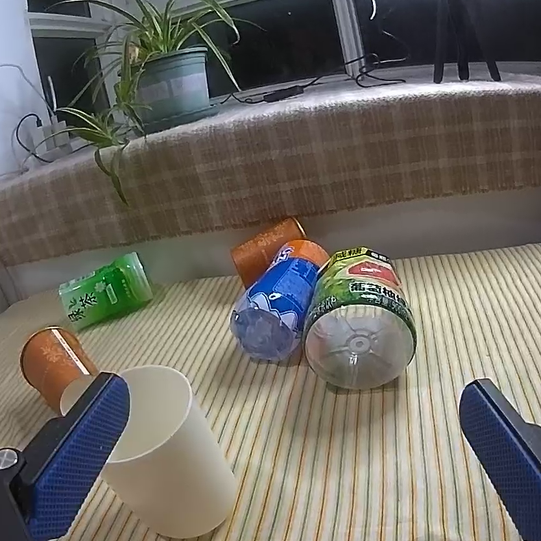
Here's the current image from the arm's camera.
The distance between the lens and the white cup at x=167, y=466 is 16.7 centimetres.
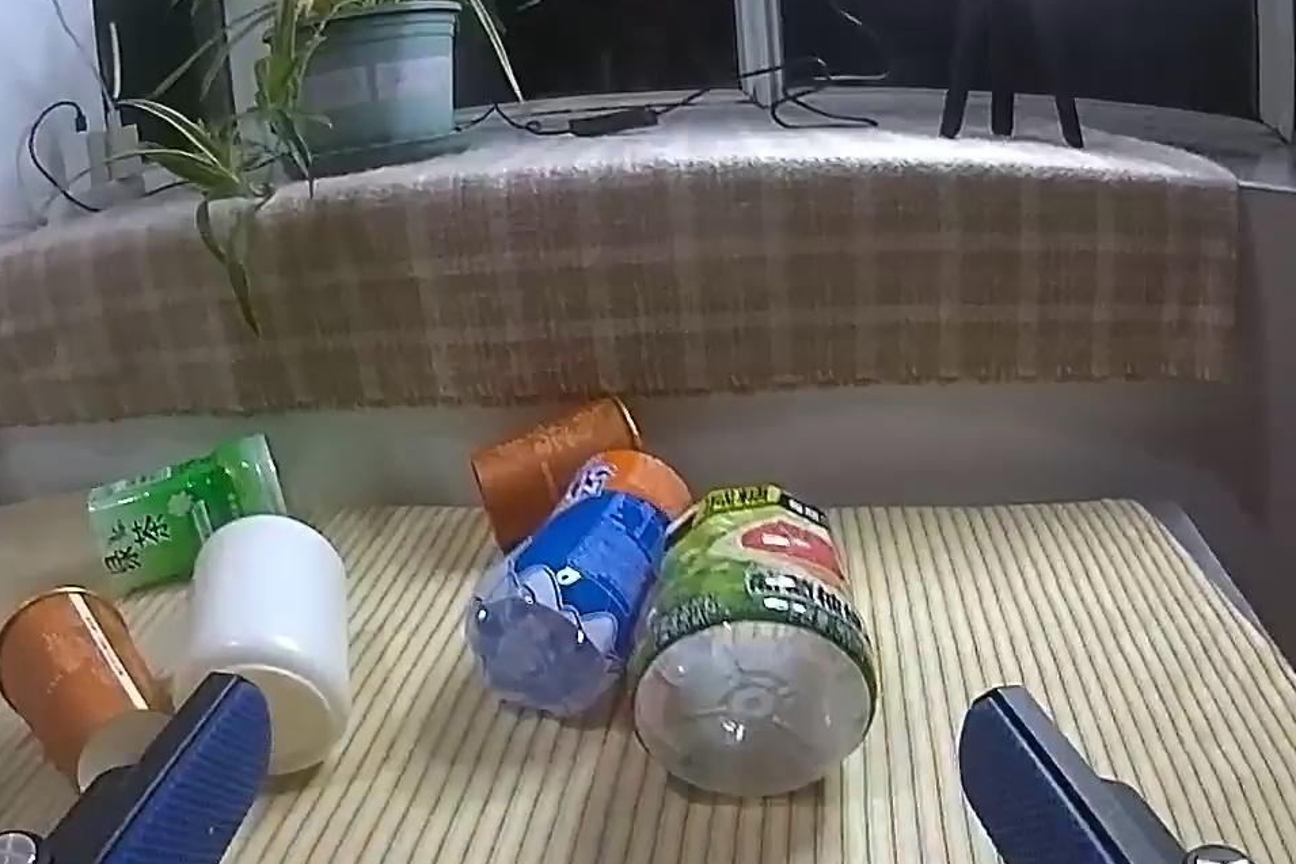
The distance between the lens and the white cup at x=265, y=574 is 30.7 centimetres.
